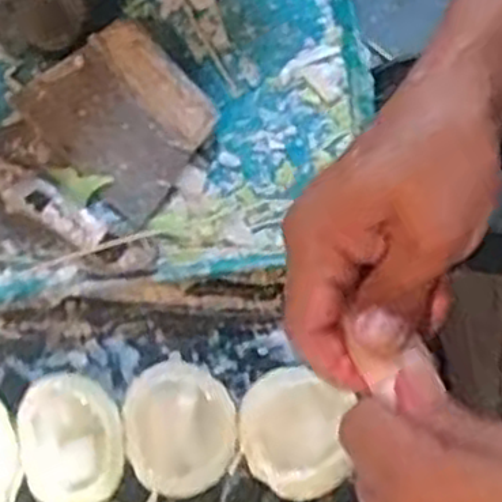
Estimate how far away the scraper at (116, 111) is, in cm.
68.3
